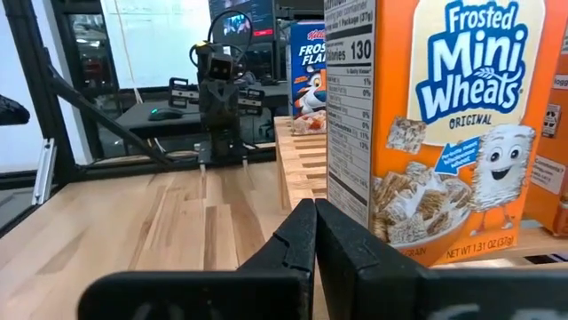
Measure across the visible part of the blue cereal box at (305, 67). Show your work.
Actual size ≈ 12.1 cm
Opposite edges: (304, 21), (308, 133)
Apparent size = √((308 − 304)² + (133 − 21)²) = 112 px
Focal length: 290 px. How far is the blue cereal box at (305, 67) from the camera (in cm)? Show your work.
Depth = focal length × actual size / apparent size = 290 × 12.1 / 112 = 31.3 cm
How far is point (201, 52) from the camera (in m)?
0.58
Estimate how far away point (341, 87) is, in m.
0.11
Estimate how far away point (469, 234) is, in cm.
11.5
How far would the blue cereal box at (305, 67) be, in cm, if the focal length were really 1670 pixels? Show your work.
Depth = focal length × actual size / apparent size = 1670 × 12.1 / 112 = 180.4 cm
